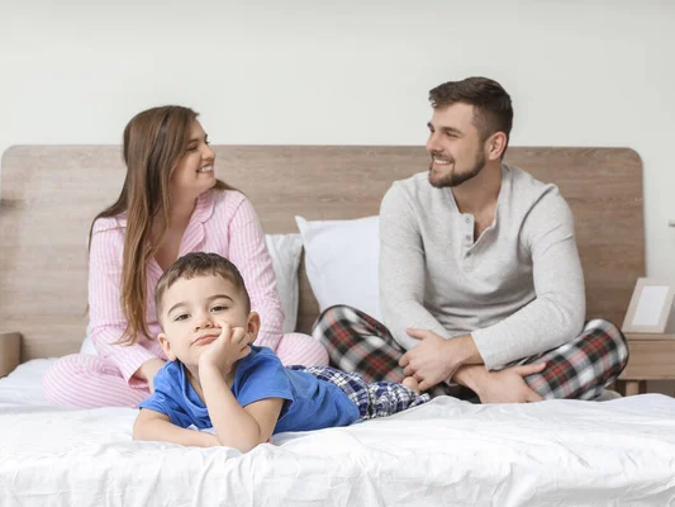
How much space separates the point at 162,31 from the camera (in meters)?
2.99

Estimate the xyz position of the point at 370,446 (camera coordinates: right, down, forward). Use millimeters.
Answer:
(43, 250, 1129)

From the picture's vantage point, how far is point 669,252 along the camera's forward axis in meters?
3.05

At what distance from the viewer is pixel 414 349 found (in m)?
1.91

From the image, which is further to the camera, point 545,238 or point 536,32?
point 536,32

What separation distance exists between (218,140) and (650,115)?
1509 millimetres

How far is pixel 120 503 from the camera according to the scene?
1.05m

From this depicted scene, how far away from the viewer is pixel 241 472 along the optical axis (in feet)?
3.50

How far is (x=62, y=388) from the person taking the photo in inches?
72.0

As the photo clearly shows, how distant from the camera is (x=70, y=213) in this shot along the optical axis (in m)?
2.93

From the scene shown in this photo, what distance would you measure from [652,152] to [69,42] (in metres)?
2.05

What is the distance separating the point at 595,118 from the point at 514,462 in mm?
2194

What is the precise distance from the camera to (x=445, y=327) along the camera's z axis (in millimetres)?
2223

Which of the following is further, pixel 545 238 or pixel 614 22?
pixel 614 22

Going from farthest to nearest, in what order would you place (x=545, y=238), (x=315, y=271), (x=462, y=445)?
(x=315, y=271)
(x=545, y=238)
(x=462, y=445)

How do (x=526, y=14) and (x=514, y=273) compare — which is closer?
(x=514, y=273)

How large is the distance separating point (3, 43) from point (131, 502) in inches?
92.3

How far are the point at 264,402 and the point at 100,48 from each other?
2.10 meters

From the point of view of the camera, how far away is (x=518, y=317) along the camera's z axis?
6.43 feet

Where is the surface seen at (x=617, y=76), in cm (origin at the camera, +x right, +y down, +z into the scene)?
(98, -62, 306)

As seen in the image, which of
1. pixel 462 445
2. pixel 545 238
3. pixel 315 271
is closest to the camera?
pixel 462 445

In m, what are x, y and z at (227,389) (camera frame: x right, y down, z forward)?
(-0.15, 0.18, 1.17)

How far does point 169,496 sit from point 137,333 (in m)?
0.90
